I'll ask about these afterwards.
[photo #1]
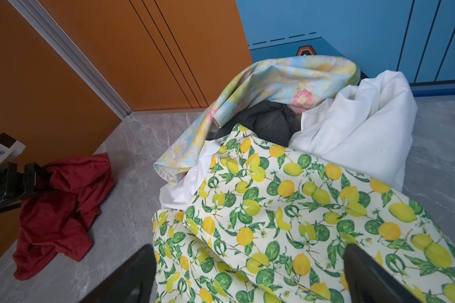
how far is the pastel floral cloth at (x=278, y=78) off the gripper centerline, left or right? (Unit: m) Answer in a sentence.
To line the gripper up with the pastel floral cloth at (x=278, y=78), it needs to move 0.07 metres to the right.

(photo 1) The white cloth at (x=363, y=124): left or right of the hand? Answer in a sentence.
For alignment with the white cloth at (x=363, y=124), the direction of travel is right.

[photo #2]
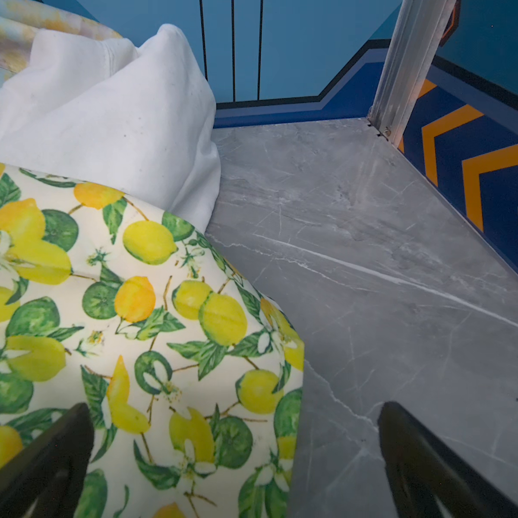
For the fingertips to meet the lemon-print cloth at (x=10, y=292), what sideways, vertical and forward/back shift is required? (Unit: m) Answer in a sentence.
My fingers reach the lemon-print cloth at (x=10, y=292) once I move 0.10 metres to the left, 0.01 metres up and 0.05 metres forward.

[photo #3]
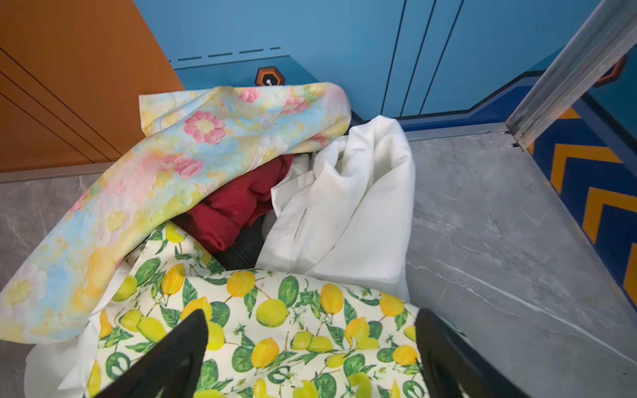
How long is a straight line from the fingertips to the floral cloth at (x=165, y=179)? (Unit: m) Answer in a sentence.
The Euclidean distance from the gripper fingertips to the floral cloth at (x=165, y=179) is 0.21 metres.

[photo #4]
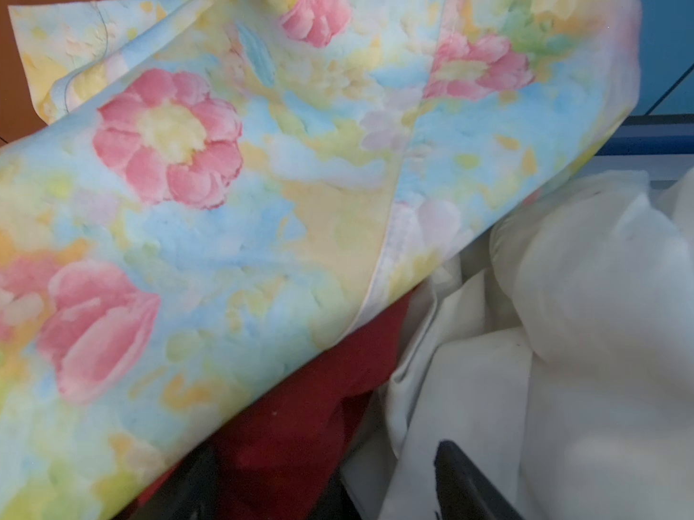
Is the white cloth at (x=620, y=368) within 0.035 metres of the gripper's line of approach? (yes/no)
No.

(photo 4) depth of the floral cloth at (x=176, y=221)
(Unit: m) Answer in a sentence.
By my estimate, the floral cloth at (x=176, y=221) is 0.10 metres from the camera.

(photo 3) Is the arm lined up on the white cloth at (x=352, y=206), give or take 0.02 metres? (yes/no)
No.

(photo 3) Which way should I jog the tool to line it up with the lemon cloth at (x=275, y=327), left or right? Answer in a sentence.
For alignment with the lemon cloth at (x=275, y=327), the direction of travel is left.

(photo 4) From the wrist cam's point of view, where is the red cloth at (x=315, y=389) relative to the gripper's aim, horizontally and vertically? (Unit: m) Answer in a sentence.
Getting the TCP in line with the red cloth at (x=315, y=389) takes 0.00 metres to the left and 0.02 metres up.

